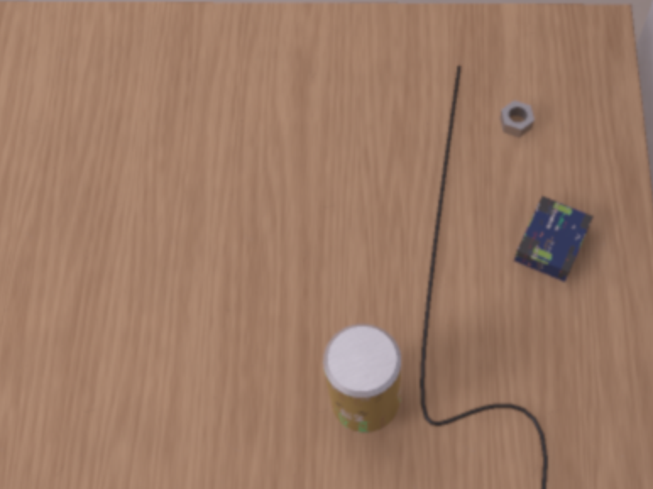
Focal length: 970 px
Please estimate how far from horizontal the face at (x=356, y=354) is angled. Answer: 0°
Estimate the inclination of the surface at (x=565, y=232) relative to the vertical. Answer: 90°
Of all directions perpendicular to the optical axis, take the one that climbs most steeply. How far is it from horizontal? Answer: 26°
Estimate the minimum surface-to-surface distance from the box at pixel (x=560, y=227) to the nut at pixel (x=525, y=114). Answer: 8.5 cm
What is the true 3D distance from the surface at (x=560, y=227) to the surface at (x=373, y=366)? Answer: 27.6 cm
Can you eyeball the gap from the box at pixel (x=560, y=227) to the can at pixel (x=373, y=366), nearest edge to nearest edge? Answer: 17.7 cm
